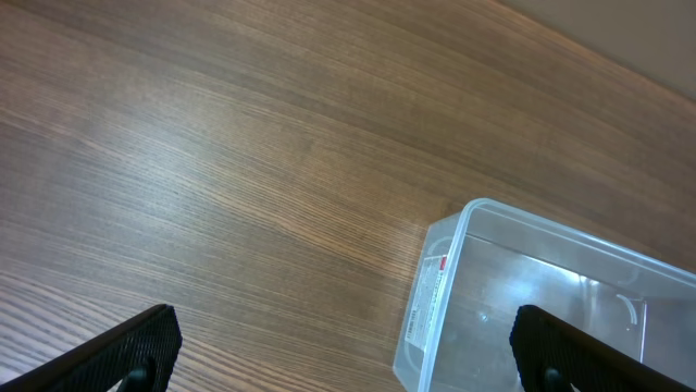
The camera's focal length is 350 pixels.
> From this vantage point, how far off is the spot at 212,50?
about 38 centimetres
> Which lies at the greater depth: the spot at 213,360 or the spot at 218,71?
the spot at 218,71
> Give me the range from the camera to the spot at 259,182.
about 36 centimetres
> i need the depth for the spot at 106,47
about 35 centimetres
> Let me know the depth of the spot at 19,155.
about 32 centimetres
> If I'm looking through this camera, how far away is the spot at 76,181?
about 33 centimetres
